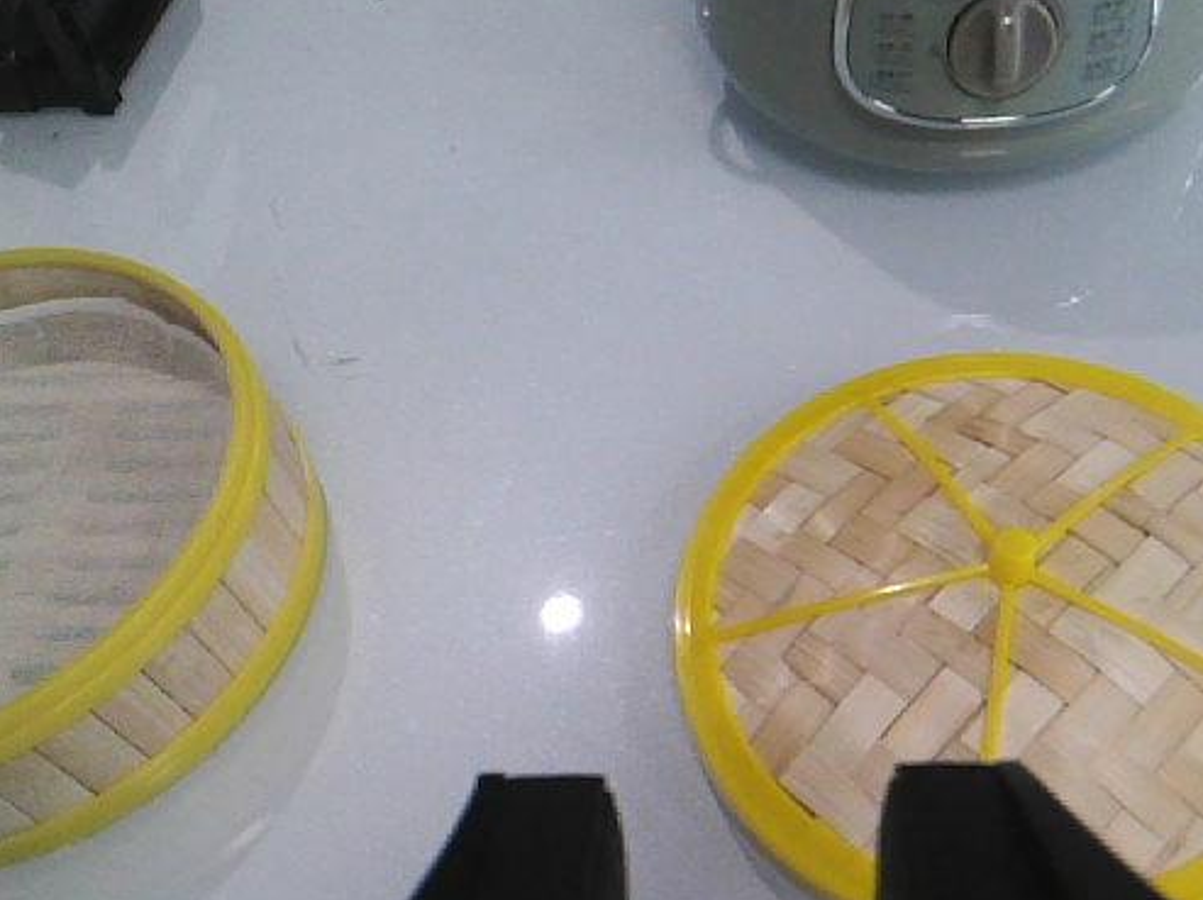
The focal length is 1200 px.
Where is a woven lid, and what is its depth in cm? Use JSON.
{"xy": [977, 557], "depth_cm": 38.3}
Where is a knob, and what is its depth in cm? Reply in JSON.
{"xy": [1006, 40], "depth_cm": 44.9}
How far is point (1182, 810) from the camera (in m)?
0.35
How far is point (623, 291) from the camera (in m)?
0.52
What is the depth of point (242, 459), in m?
0.39
